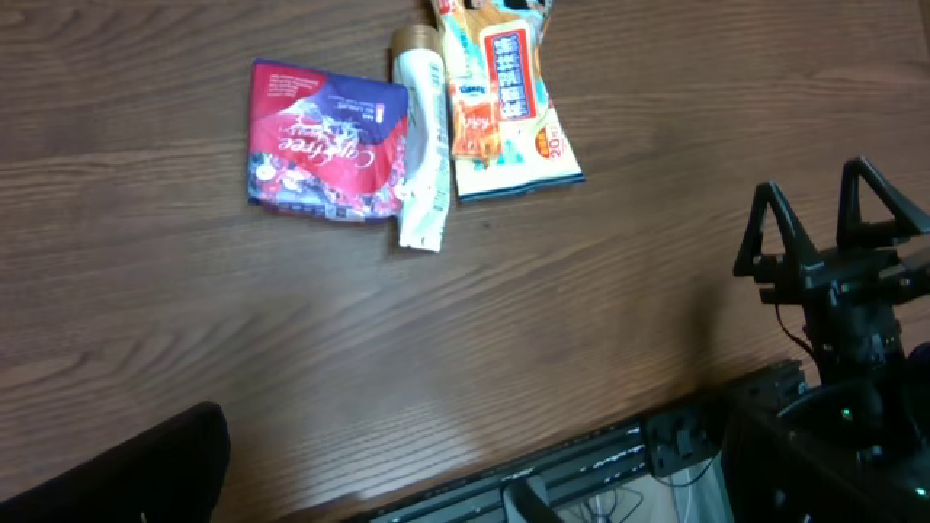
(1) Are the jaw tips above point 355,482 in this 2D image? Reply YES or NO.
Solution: YES.
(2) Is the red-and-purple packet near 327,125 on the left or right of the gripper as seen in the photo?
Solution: Going by the photo, left.
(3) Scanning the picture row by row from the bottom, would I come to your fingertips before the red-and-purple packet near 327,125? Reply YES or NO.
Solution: YES.
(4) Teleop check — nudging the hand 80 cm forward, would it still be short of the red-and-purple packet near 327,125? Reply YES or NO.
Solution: NO
